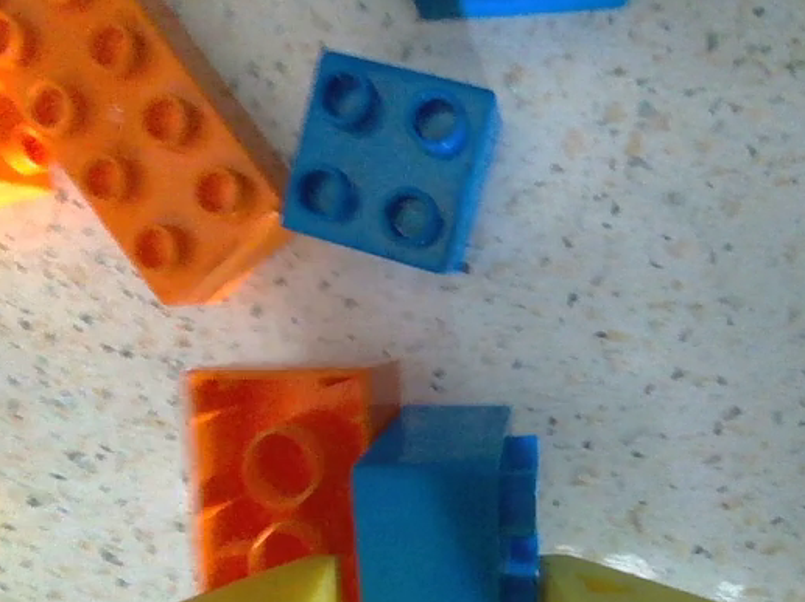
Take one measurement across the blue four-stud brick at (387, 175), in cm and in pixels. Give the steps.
Physical span ~ 3.1 cm
Edge pixels: (368, 252), (415, 72)
Span in the image = sqrt((415 - 368)**2 + (252 - 72)**2) = 186 px
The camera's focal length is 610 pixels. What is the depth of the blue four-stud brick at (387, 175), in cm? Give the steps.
Distance = focal length * physical span / span in the image = 610 * 3.1 / 186 = 10.2 cm
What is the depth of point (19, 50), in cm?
10.9
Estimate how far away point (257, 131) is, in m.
0.124
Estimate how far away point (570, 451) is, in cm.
12.4
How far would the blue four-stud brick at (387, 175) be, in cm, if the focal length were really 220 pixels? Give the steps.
Distance = focal length * physical span / span in the image = 220 * 3.1 / 186 = 3.7 cm
